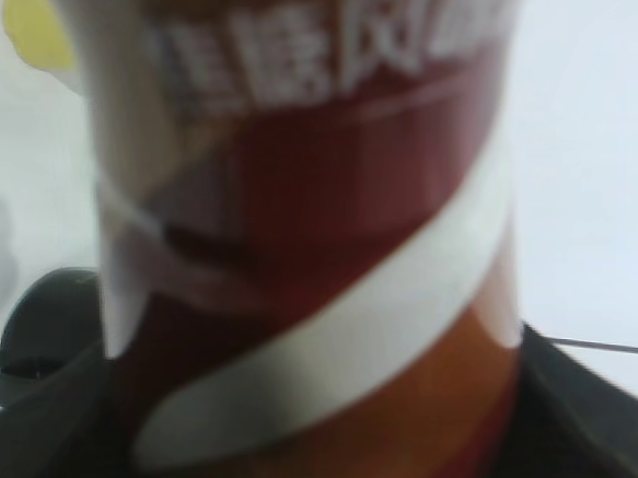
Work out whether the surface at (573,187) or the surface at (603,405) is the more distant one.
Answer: The surface at (573,187).
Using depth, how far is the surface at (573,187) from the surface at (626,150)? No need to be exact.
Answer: 2in.
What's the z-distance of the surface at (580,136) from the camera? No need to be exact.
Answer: 17in.
